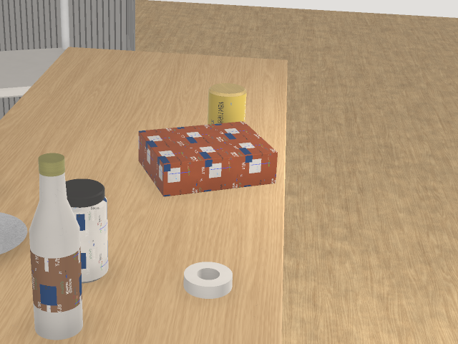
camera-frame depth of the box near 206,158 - 1.44 metres
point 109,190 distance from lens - 1.45 metres
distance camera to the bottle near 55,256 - 1.00 metres
